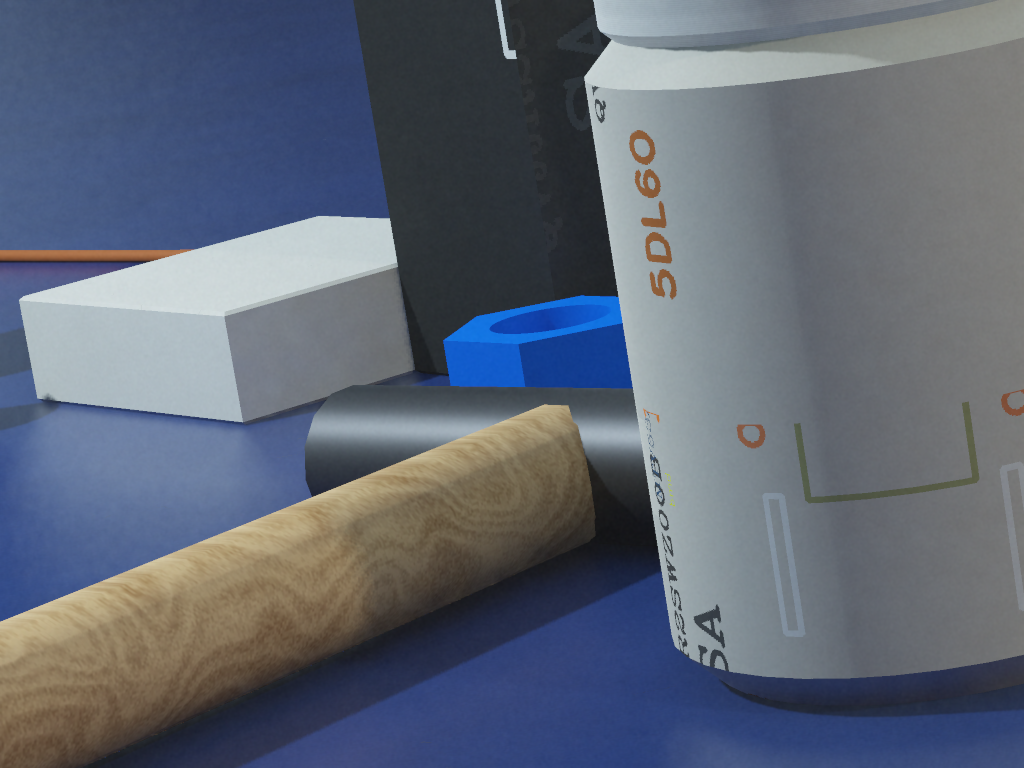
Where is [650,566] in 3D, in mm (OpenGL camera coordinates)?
(23, -31, -654)

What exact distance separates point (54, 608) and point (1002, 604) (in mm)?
142

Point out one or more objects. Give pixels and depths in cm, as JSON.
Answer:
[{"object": "hammer", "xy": [328, 560], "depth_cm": 61.3}]

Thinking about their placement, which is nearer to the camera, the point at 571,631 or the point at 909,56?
the point at 909,56

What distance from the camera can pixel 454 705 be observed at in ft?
1.936

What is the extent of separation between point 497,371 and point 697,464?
0.212 metres

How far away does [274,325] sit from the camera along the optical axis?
0.831m

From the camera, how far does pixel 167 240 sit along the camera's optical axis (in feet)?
3.645

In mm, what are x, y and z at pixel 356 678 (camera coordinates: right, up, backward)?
(-24, -46, -614)

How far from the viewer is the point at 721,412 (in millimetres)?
549

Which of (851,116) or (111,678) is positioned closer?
(851,116)

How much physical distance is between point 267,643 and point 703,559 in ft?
0.257

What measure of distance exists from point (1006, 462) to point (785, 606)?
0.038m

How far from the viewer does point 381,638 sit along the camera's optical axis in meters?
0.636

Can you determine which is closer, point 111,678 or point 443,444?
point 111,678

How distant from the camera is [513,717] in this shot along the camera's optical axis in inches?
22.78

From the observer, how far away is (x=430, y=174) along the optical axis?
2.727 ft

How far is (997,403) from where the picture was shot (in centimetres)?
54.0
